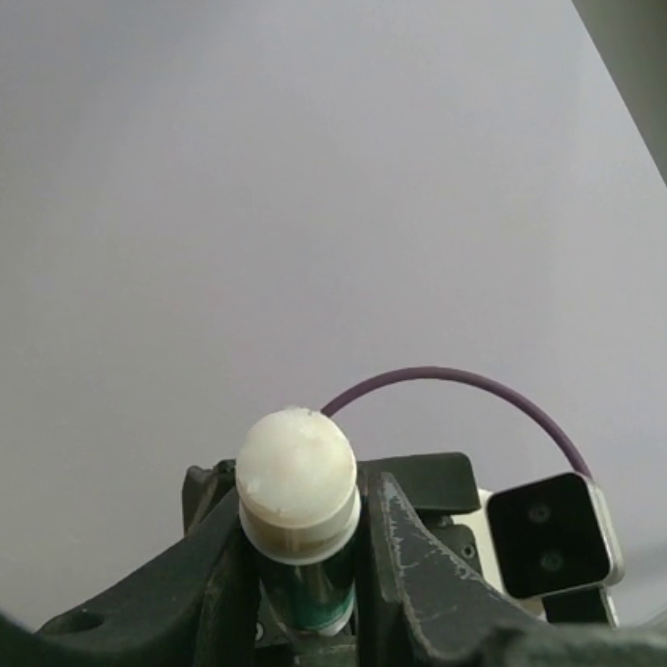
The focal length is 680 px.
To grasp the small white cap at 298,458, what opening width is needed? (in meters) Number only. 0.017
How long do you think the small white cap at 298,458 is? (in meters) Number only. 0.025
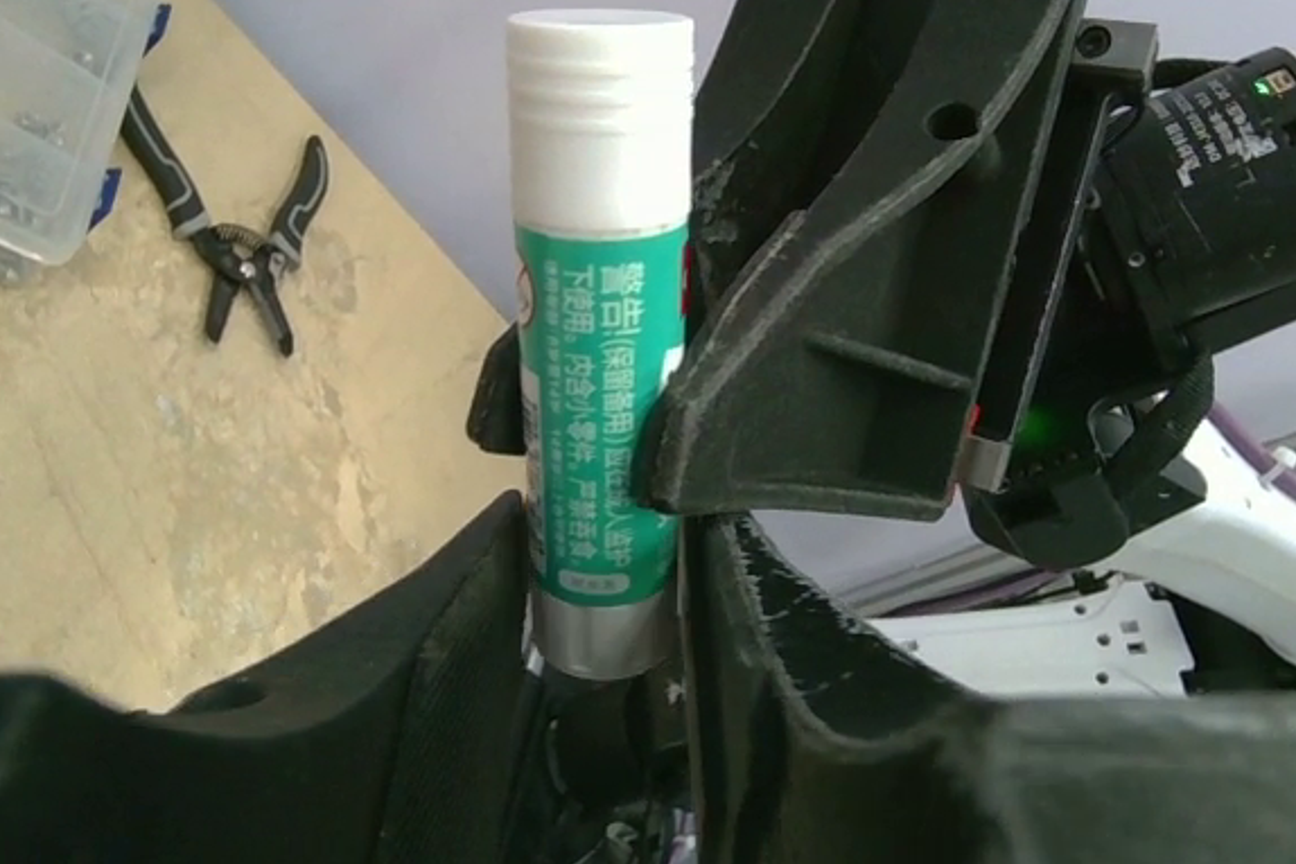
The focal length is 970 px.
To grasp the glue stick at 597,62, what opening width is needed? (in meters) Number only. 0.018
